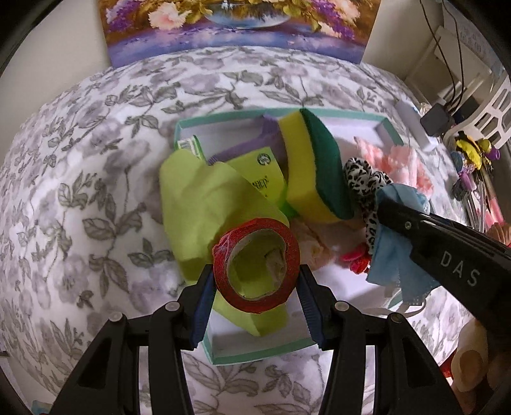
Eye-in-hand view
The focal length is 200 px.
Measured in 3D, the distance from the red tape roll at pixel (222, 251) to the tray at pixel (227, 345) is 4.0 inches.
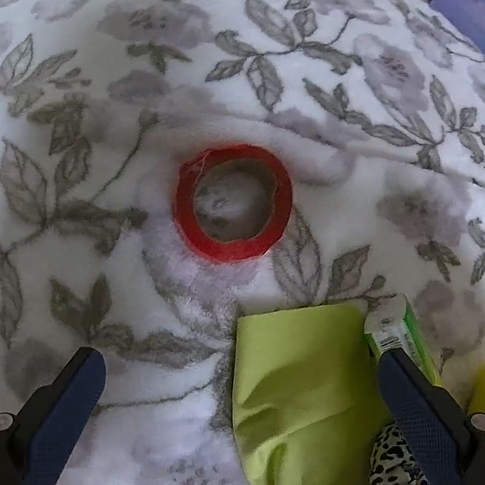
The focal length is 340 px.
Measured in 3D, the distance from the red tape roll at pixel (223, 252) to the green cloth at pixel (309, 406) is 3.1 inches.
